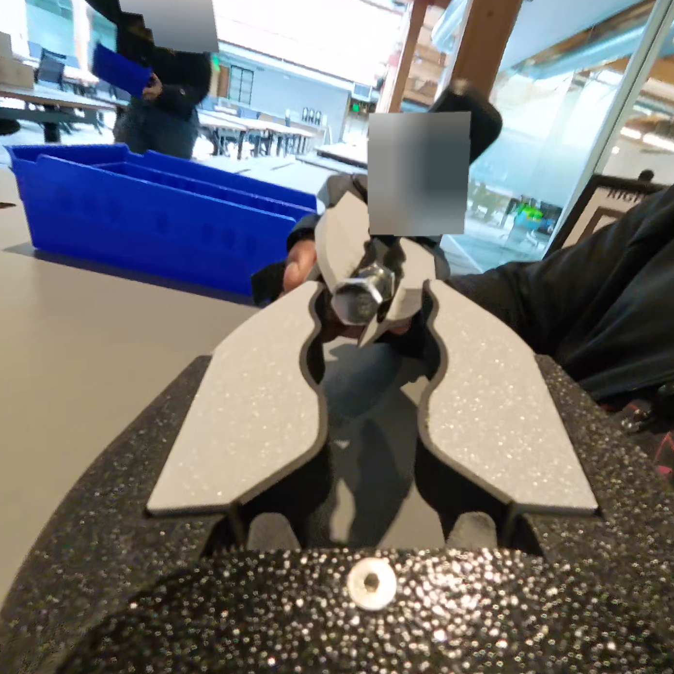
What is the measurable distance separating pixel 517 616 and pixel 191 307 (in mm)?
406

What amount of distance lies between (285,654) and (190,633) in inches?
0.45

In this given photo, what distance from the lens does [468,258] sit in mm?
4190

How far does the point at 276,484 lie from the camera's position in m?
0.068

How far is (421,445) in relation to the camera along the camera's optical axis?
2.91 inches

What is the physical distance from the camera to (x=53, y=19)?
5.125 metres

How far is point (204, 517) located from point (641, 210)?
0.494 m

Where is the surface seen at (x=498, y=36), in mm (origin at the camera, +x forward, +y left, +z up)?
(1431, -643, 1185)

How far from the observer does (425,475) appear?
76 mm

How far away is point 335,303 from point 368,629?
0.110 m

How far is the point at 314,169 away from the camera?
8.430ft

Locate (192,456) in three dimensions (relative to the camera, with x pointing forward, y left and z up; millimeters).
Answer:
(74, 25, -21)

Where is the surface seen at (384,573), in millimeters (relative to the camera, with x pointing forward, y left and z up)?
(53, -7, -31)

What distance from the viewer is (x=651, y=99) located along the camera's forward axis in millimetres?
3325

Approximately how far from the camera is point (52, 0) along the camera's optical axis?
5076 mm

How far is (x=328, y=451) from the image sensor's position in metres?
0.081

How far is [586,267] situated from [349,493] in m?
0.353
